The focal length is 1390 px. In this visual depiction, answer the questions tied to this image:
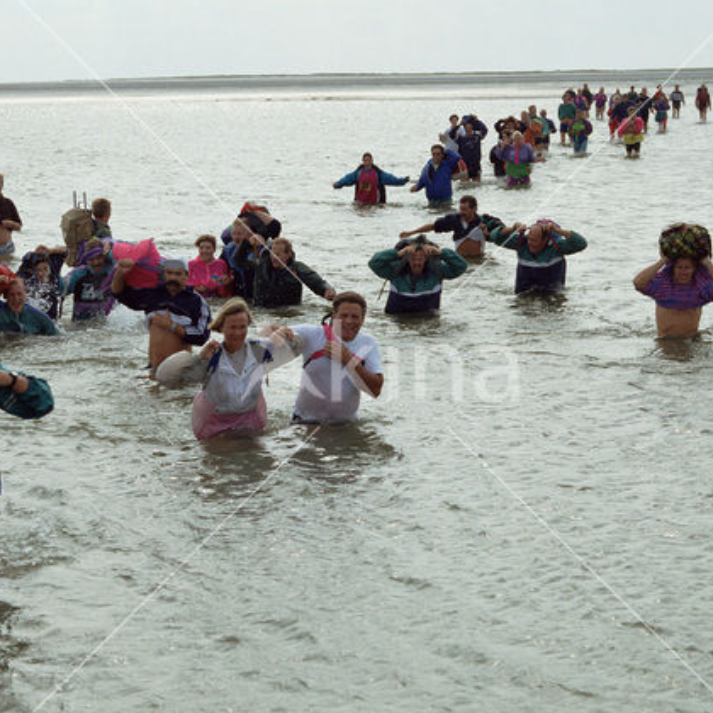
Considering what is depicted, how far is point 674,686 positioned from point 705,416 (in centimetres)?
524

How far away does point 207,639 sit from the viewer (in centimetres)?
706

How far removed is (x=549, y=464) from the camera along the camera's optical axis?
10.2 meters

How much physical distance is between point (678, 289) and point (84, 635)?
863 centimetres

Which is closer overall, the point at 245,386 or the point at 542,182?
the point at 245,386

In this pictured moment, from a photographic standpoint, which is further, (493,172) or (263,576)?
(493,172)

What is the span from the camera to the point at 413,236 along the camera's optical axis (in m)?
18.5

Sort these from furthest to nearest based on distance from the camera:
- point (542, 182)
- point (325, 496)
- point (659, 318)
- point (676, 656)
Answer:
point (542, 182), point (659, 318), point (325, 496), point (676, 656)

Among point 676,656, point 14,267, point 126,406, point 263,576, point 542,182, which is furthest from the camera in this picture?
point 542,182

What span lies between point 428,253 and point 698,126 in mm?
46894

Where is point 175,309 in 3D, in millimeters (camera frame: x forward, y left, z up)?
(12450, 1619, 418)

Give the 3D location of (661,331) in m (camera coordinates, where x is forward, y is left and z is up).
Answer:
(14.58, -3.22, 0.26)

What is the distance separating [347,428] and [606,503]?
8.73ft

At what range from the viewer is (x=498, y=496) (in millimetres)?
9431

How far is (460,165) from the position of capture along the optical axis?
106 feet

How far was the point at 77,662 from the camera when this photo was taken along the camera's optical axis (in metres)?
6.77

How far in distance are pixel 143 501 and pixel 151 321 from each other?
11.1 ft

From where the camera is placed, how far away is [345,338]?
1027 cm

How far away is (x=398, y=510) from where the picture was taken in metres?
9.15

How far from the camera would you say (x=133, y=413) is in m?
11.8

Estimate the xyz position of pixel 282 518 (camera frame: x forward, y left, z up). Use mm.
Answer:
(8951, 476, -1047)

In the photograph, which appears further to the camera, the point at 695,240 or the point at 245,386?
the point at 695,240

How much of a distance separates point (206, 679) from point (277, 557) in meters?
1.71
